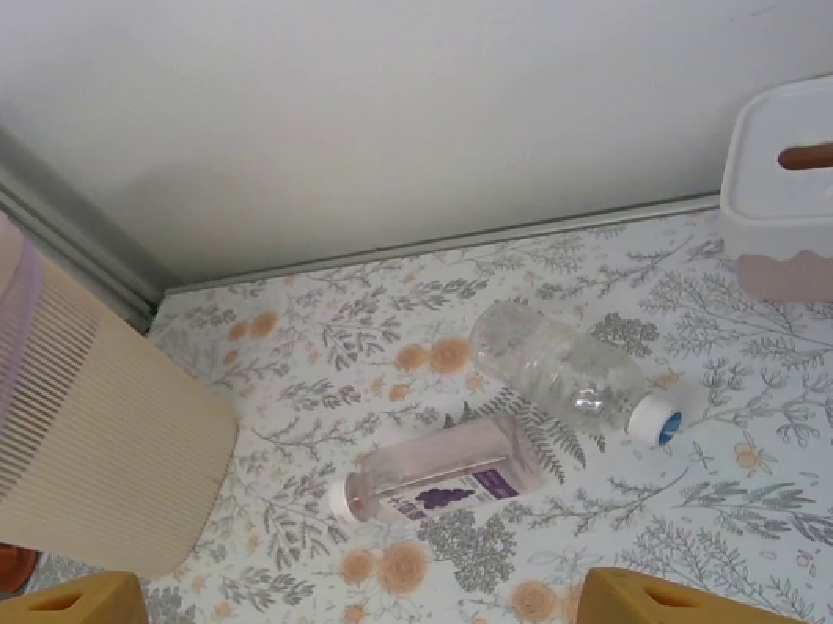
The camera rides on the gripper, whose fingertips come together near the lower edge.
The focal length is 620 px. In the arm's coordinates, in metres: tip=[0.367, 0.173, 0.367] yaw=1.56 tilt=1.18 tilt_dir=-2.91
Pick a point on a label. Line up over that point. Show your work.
Label: at (456, 494)
Spot straight below the gripper: below the picture
Gap right in the picture ≈ -0.103 m
Gap up in the picture ≈ 0.177 m
Picture right, in the arm's axes = (cos(yaw), sin(yaw)) = (cos(1.56), sin(1.56)) = (0.011, 1.000)
Picture up, in the arm's axes = (-sin(yaw), cos(yaw)) = (-1.000, 0.011)
Move = gap right × picture right + gap up × picture up = -0.103 × (0.011, 1.000) + 0.177 × (-1.000, 0.011) = (-0.178, -0.101) m
Goal = tip + move = (0.367, 0.173) + (-0.178, -0.101) = (0.189, 0.072) m
Length of the move = √((-0.178)² + (-0.101)²) = 0.205 m
Lined up before moving (within 0.02 m)? 0.205 ≥ 0.02, so no
